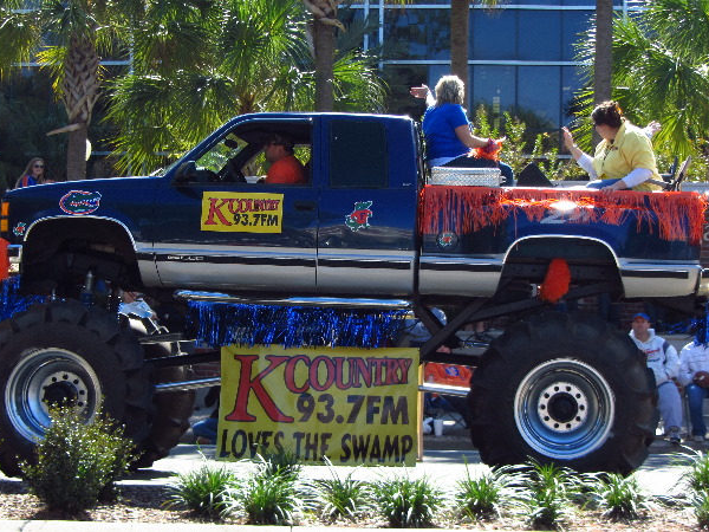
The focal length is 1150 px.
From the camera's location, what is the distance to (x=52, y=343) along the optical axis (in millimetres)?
8273

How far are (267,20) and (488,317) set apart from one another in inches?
335

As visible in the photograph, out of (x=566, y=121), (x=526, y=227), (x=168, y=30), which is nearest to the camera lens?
(x=526, y=227)

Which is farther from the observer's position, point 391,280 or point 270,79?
point 270,79

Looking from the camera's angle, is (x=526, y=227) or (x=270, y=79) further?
(x=270, y=79)

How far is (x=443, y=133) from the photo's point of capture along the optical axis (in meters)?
9.12

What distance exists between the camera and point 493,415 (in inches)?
319

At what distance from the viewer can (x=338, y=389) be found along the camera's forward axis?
27.5ft

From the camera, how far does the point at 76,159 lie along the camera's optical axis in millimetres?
16533

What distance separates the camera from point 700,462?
7436 millimetres

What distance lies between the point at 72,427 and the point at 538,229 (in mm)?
3478

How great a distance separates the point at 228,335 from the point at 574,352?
2.55 m

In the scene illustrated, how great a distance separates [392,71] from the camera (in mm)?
33515

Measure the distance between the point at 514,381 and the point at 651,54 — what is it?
441 inches

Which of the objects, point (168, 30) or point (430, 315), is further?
point (168, 30)

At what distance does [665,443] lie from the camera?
12.8m

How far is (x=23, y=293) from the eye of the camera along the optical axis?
29.2 feet

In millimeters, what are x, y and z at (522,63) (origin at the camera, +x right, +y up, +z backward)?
(4916, 5917, -33527)

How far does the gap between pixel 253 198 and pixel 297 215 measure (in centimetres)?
35

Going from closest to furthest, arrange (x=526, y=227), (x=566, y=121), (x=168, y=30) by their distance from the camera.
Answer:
(x=526, y=227)
(x=168, y=30)
(x=566, y=121)

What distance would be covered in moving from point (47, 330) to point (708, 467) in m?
4.65

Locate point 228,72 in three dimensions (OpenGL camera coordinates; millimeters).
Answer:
(-1759, 2700, -15997)

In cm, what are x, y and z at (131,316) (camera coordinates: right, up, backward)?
(-192, -43, -985)
